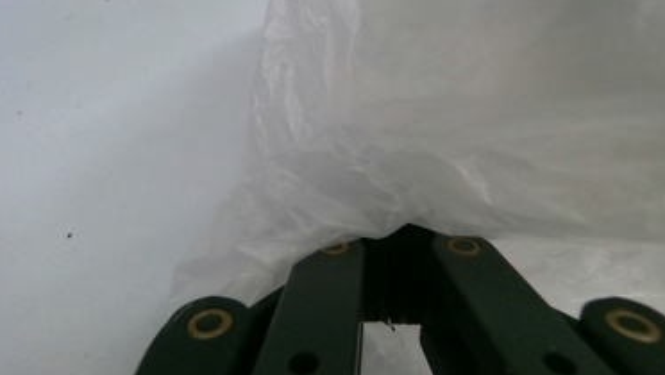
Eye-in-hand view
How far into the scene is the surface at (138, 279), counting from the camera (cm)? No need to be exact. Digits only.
10
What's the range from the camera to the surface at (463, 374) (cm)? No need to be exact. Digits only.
7
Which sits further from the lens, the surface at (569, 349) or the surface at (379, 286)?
surface at (379, 286)
